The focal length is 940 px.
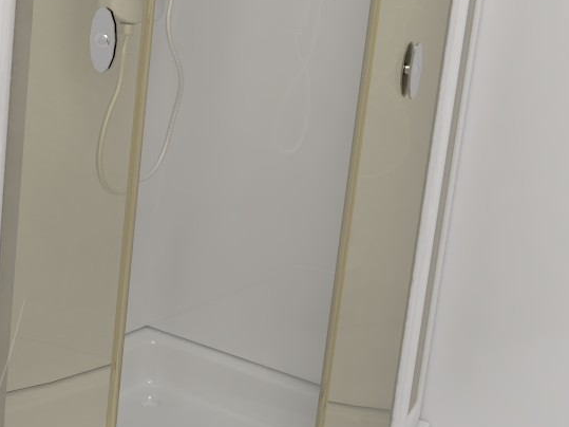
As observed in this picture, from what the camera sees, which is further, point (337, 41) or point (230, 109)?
point (230, 109)

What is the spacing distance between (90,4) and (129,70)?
0.12 metres

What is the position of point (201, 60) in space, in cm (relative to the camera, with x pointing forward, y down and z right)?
(251, -41, -22)

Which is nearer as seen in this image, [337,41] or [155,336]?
[337,41]

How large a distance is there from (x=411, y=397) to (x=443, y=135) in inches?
25.5

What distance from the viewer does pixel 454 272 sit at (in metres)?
2.23

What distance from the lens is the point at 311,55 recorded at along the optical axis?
233 centimetres

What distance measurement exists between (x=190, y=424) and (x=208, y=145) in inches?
28.5

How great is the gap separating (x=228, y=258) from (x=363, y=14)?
2.50 ft

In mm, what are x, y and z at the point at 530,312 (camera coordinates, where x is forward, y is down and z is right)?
(2143, 230, 569)

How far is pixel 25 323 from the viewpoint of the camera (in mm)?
1739

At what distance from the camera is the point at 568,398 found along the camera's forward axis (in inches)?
83.7

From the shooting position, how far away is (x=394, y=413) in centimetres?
208

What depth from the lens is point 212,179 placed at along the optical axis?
2548mm

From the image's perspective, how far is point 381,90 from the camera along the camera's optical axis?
1.74 meters

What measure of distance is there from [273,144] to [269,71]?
19 cm

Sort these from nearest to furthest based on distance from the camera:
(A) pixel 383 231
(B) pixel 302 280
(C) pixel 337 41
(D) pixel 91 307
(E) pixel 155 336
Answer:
(D) pixel 91 307 → (A) pixel 383 231 → (C) pixel 337 41 → (B) pixel 302 280 → (E) pixel 155 336

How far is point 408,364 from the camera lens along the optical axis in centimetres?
205

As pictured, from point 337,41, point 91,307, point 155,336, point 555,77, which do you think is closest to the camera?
point 91,307

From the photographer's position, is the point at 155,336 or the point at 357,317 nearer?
the point at 357,317

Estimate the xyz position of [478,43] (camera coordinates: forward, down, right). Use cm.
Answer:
(211, -39, 45)

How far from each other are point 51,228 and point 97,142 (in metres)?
0.18

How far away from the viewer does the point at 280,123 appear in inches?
94.8
